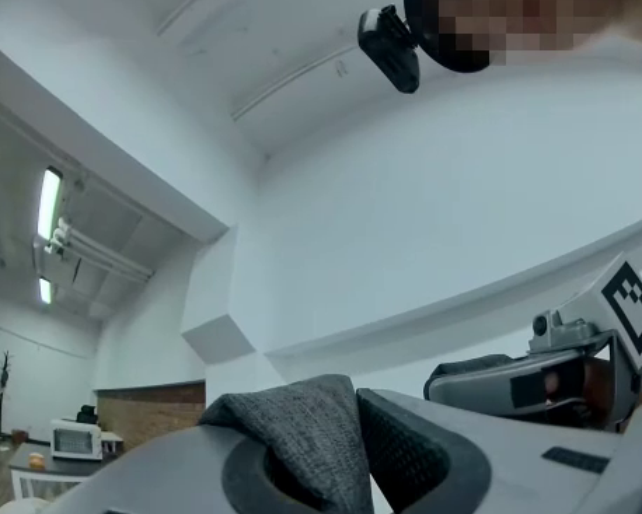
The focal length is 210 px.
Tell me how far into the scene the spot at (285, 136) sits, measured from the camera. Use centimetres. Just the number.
184.1
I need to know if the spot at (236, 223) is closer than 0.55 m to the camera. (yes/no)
No.
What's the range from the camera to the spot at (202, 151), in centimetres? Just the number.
121.9
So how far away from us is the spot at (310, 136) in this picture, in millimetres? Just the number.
1713
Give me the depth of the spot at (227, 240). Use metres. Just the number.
1.126
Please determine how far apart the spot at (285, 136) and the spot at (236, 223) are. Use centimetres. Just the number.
111.9
